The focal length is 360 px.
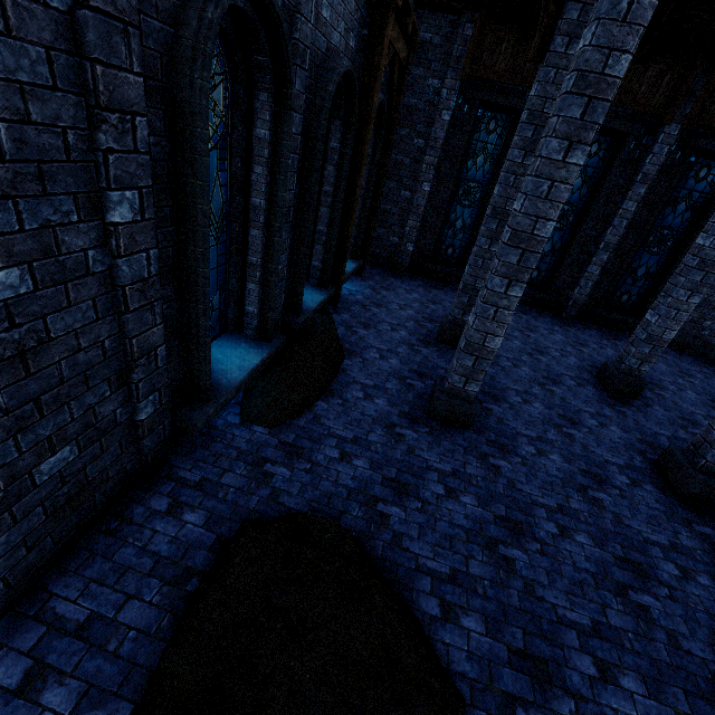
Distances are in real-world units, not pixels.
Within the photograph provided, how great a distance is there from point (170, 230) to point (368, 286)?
8.13 m

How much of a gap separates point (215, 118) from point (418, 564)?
5.42m

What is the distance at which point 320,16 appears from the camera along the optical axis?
15.8 feet

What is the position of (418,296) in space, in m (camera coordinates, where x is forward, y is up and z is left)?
(11.27, 1.92, -1.92)

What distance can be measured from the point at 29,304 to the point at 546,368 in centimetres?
933

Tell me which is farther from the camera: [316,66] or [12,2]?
[316,66]

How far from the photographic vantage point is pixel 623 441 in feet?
21.9

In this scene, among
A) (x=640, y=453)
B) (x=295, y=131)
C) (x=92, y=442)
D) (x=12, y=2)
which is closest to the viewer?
(x=12, y=2)

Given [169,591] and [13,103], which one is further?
[169,591]

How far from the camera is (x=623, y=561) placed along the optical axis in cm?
443

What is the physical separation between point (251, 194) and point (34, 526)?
4129mm

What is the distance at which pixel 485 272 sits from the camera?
7.74 metres

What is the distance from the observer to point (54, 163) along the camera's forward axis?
219 cm

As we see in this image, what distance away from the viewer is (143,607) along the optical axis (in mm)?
3051

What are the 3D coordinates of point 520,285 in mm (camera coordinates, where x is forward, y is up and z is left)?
(4824, 972, -2194)

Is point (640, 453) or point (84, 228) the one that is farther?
point (640, 453)

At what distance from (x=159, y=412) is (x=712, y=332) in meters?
15.7

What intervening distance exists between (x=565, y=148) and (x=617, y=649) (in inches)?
208

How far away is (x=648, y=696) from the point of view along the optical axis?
3.25 meters

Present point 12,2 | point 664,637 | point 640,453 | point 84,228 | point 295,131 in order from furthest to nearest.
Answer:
1. point 640,453
2. point 295,131
3. point 664,637
4. point 84,228
5. point 12,2

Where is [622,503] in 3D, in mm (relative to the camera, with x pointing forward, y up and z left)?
(5297, -2160, -3931)

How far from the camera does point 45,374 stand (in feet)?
8.33

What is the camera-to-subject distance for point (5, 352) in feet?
7.34
